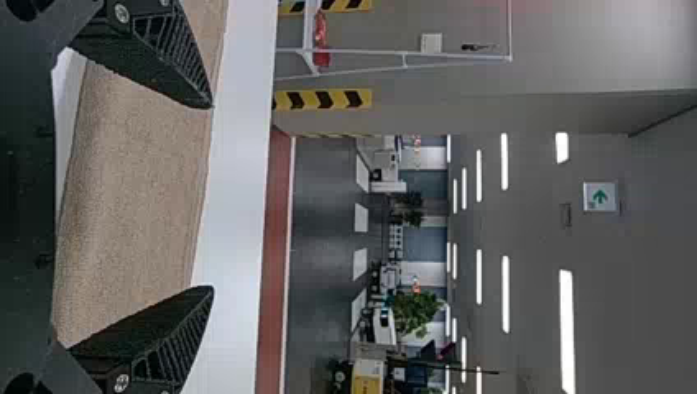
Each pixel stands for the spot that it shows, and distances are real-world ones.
From pixel (272, 219) to pixel (362, 133) it is 1.0 meters.
Pixel (429, 99) lies at roughly 2.2 meters from the camera.
Of pixel (664, 366) and pixel (431, 243), the more remote from the camera is pixel (431, 243).
The scene depth at pixel (272, 219) is 2.8 meters.
Pixel (189, 148) has a depth from the camera of 0.4 meters.
Looking through the camera, pixel (531, 320) is about 4.8 meters away.
